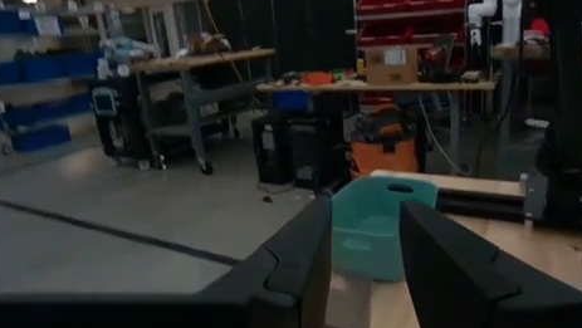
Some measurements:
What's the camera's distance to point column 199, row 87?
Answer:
About 397.9 centimeters.
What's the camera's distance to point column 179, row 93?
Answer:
About 402.9 centimeters.
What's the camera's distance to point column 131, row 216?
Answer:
About 304.7 centimeters.
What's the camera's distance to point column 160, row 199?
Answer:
About 330.5 centimeters.
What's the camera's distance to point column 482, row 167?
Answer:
About 289.5 centimeters.
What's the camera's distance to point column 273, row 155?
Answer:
About 325.9 centimeters.
